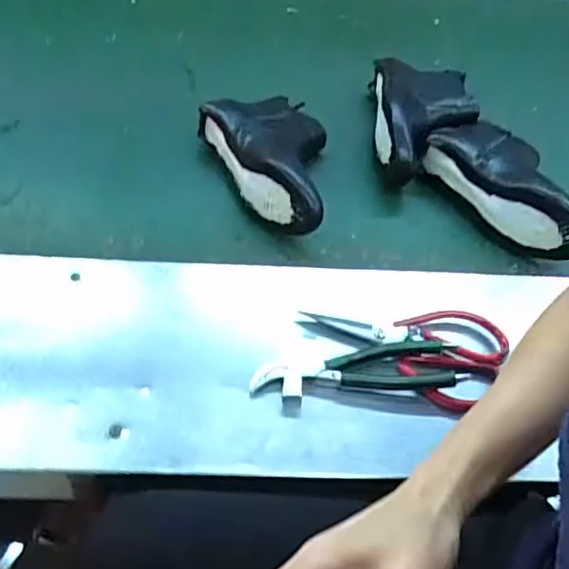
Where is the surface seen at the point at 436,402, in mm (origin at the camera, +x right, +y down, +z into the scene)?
(140, 109, 520)

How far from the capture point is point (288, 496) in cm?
47.3

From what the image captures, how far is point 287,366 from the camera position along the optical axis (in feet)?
1.761

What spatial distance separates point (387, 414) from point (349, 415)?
1.42 inches

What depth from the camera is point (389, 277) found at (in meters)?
0.603

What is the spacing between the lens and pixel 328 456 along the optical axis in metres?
0.482

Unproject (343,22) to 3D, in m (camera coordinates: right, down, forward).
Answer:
(0.110, -0.486, 1.096)

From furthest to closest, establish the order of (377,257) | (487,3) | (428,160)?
(487,3) → (428,160) → (377,257)

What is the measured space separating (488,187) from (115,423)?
1.617 feet

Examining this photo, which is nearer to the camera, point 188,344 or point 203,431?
point 203,431

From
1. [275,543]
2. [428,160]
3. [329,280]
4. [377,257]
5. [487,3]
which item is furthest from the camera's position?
[487,3]

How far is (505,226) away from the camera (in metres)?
0.685

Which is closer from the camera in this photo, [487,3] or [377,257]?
[377,257]

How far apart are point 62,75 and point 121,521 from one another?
2.423 ft

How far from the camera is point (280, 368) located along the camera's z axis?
1.759 ft

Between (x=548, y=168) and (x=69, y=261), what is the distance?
100.9 cm

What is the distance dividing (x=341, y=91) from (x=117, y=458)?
101.9 cm

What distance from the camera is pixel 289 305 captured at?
0.577 meters

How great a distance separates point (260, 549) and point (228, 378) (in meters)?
0.152

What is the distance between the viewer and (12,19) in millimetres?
959

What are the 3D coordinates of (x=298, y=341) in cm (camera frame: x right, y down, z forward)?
(1.3, 5.6, 55.2)

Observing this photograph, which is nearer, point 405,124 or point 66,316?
point 66,316

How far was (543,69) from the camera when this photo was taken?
44.97 inches
